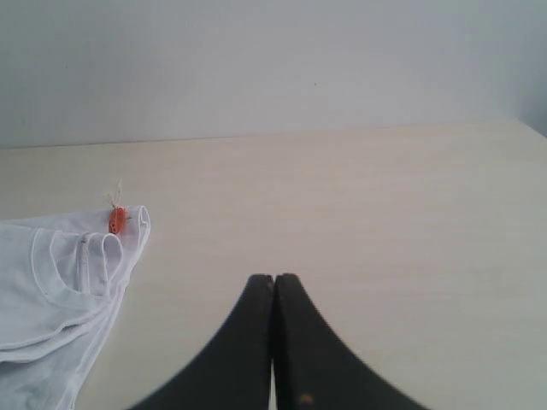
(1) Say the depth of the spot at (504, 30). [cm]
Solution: 56.1 centimetres
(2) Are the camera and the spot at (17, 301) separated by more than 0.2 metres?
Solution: yes
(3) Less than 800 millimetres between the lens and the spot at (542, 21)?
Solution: yes
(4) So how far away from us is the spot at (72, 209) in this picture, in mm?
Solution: 484 millimetres
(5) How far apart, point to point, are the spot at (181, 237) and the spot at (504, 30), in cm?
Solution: 49.3 centimetres
